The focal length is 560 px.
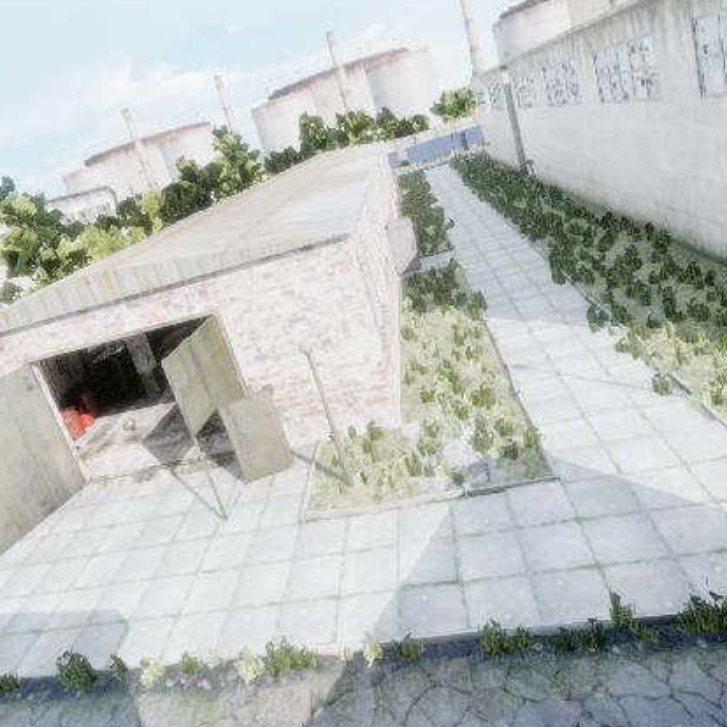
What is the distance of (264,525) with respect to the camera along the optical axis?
12014 millimetres

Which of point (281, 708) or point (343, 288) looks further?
point (343, 288)

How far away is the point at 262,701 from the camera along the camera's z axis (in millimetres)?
8383

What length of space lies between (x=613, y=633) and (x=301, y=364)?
7984 millimetres

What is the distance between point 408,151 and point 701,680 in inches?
2940

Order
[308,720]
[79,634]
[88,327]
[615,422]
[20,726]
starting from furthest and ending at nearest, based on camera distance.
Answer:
[88,327], [615,422], [79,634], [20,726], [308,720]

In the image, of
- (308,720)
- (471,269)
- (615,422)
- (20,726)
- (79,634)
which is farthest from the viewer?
(471,269)

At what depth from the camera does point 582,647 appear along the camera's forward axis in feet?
26.6

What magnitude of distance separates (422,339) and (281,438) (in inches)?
256

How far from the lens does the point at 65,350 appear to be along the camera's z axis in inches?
544

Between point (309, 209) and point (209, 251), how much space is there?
4.75 m

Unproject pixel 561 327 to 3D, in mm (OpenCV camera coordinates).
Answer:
(5533, -1138, 16985)

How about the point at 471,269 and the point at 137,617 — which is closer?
the point at 137,617

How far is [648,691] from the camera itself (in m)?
7.49

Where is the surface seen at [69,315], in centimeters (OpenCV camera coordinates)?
(-752, -123, 1342)

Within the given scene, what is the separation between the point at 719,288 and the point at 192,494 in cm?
1476

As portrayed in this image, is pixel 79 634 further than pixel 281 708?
Yes

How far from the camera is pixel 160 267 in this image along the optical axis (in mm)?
12530

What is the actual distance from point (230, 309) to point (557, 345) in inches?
349

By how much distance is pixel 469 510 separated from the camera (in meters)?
11.0

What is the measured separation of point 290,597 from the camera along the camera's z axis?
33.0 feet

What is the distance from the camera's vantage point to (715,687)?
7.38m

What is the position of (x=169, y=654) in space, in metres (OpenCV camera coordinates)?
(-3.27, 4.76, 9.54)
